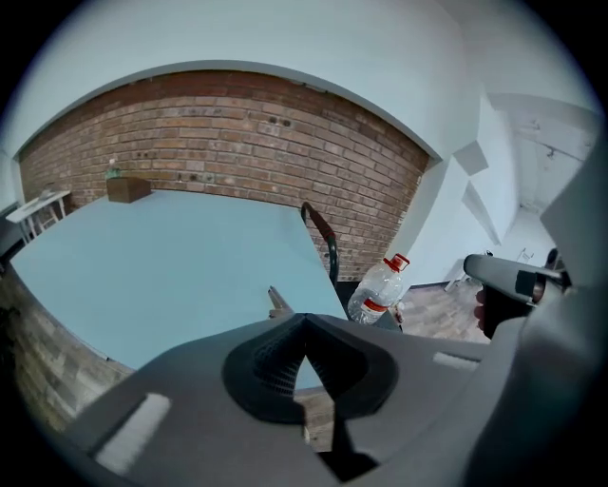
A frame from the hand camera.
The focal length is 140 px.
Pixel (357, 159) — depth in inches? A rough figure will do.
30 inches
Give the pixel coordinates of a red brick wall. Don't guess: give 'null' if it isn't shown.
(238, 134)
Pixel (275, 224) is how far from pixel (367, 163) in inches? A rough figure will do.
27 inches
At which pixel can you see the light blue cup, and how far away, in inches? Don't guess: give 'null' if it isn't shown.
null
